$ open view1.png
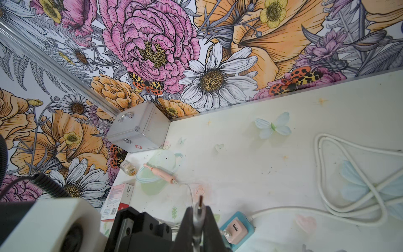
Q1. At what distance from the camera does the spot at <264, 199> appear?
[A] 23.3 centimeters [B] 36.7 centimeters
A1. [B] 36.7 centimeters

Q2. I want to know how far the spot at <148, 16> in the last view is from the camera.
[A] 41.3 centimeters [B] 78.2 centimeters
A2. [A] 41.3 centimeters

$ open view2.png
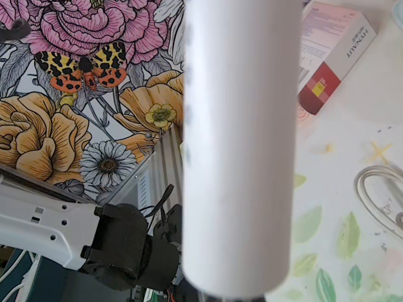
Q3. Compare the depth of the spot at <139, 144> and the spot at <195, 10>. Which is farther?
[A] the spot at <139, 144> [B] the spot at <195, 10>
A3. [A] the spot at <139, 144>

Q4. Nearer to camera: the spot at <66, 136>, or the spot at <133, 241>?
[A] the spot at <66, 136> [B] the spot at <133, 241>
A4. [B] the spot at <133, 241>

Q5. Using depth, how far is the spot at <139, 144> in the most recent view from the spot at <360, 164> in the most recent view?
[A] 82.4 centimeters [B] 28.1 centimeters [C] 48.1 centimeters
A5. [C] 48.1 centimeters

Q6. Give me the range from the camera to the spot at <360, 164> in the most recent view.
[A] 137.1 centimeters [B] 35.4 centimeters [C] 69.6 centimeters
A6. [B] 35.4 centimeters

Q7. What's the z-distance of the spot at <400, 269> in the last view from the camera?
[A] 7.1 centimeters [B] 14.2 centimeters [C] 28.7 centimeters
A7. [C] 28.7 centimeters

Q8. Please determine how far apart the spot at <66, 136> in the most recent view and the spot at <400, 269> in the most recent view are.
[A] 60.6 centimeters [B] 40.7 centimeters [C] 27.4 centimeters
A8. [A] 60.6 centimeters

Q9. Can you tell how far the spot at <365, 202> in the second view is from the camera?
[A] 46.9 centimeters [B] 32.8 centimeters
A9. [B] 32.8 centimeters

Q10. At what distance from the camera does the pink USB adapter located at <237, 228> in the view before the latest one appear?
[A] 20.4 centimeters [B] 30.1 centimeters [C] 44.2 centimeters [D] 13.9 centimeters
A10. [B] 30.1 centimeters

